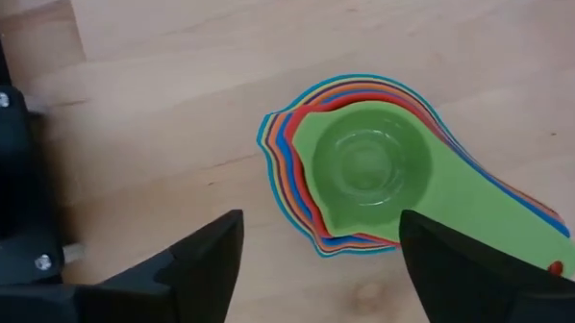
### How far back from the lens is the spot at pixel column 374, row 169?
Seen from the camera, the spot at pixel column 374, row 169 lies at a depth of 13.8 centimetres.

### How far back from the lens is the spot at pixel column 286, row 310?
Seen from the camera, the spot at pixel column 286, row 310 lies at a depth of 20.7 centimetres.

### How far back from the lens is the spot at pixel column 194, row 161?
Seen from the camera, the spot at pixel column 194, row 161 lies at a depth of 21.3 centimetres.

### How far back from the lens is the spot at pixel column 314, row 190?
Seen from the camera, the spot at pixel column 314, row 190 lies at a depth of 13.3 centimetres.

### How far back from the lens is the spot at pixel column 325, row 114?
Seen from the camera, the spot at pixel column 325, row 114 lies at a depth of 13.4 centimetres.

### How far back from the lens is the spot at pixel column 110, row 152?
Seen from the camera, the spot at pixel column 110, row 152 lies at a depth of 22.0 centimetres.

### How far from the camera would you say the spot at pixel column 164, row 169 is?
Looking through the camera, the spot at pixel column 164, row 169 is about 21.6 centimetres away.

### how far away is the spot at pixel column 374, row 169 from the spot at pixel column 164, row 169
The direct distance between the spot at pixel column 164, row 169 and the spot at pixel column 374, row 169 works out to 14.6 centimetres.

